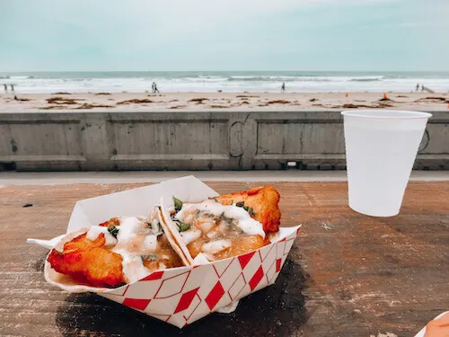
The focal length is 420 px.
**Could you estimate how far the red and white checkered boat tray at (x=188, y=280) is from the camera?
Options: 49.2 centimeters | 12.8 centimeters | 6.5 centimeters | 25.1 centimeters**
25.1 centimeters

**Give me the range from the camera to the fried fish fillet at (x=88, y=261).
Options: 26.9 centimeters | 44.4 centimeters**
26.9 centimeters

**Say the depth of the point at (x=389, y=282).
Options: 31.2 centimeters | 14.8 centimeters | 7.0 centimeters**
31.2 centimeters

**What's the z-distance of the point at (x=92, y=281) from the camera?
Options: 12.2 centimeters | 26.6 centimeters**
26.6 centimeters

